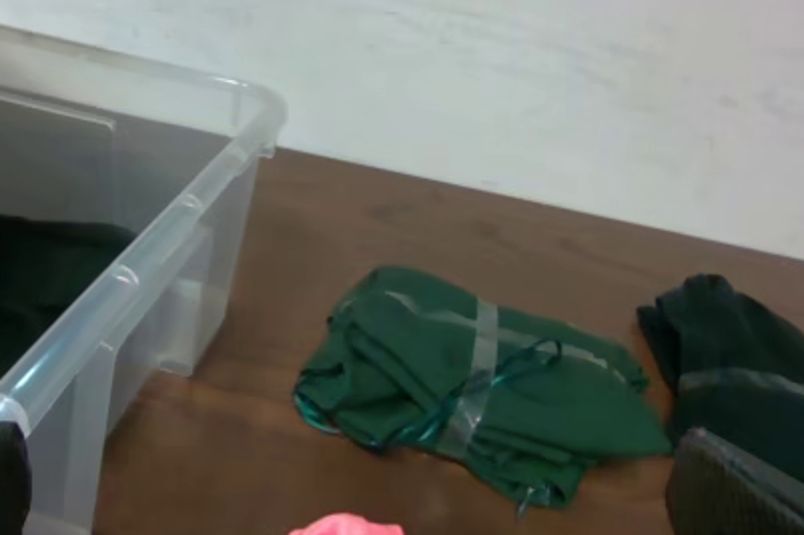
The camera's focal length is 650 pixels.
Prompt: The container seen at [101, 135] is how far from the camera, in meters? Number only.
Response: 0.364

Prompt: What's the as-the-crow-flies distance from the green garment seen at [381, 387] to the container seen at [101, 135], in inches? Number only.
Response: 8.2

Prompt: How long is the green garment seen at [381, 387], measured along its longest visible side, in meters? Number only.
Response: 0.165

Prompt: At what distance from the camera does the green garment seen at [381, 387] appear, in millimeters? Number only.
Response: 313

